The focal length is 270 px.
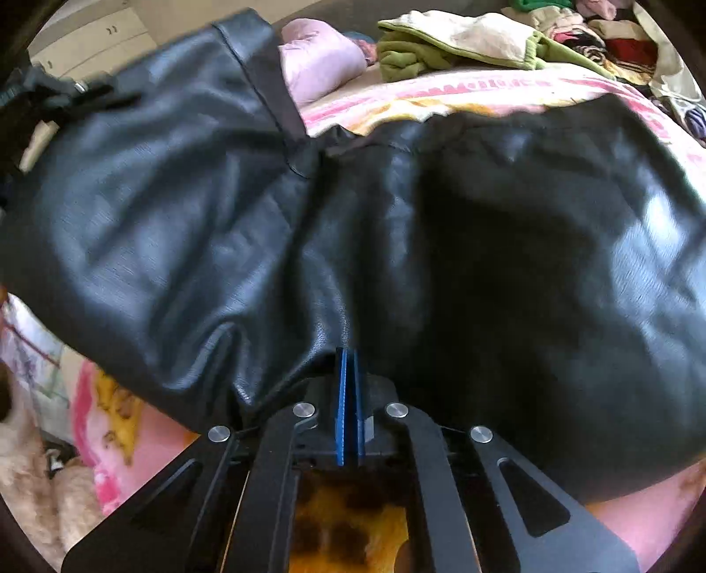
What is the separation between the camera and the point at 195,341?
106mm

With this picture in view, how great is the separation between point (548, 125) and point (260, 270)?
20.5 cm

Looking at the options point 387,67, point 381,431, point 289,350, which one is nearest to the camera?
point 381,431

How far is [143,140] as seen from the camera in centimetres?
8.4

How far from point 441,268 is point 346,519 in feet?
0.39

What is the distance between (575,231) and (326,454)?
0.12m

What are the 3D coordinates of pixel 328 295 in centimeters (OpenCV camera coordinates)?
(-1.0, 0.2, 12.4)

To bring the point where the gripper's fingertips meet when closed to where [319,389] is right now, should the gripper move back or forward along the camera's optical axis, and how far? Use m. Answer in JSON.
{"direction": "back", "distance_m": 0.042}

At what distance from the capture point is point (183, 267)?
107mm

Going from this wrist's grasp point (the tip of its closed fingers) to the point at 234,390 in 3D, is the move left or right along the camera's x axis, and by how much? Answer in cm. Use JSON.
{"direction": "left", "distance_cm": 5.2}

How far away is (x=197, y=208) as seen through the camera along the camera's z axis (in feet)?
0.37

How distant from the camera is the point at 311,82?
2.338 ft

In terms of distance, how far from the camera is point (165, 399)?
0.10 m

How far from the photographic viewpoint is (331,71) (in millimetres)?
730

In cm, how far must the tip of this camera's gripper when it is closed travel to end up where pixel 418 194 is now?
9.6

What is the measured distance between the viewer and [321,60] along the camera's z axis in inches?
26.59

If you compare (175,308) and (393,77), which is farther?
(393,77)

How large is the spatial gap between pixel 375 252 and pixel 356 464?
0.306 feet

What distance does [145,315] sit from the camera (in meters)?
0.09

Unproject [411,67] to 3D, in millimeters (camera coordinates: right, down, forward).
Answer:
(167, -618, 551)

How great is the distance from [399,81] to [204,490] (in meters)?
0.84

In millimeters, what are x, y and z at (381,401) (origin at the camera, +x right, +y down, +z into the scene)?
(10, 36, 81)

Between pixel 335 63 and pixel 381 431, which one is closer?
pixel 381 431

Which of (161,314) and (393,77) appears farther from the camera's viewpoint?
(393,77)

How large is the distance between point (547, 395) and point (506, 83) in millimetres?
527

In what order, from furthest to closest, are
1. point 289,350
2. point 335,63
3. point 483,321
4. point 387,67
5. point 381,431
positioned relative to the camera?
point 335,63 → point 387,67 → point 289,350 → point 483,321 → point 381,431

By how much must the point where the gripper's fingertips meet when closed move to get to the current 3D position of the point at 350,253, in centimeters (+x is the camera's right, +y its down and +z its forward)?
(-0.1, -5.5, 0.6)
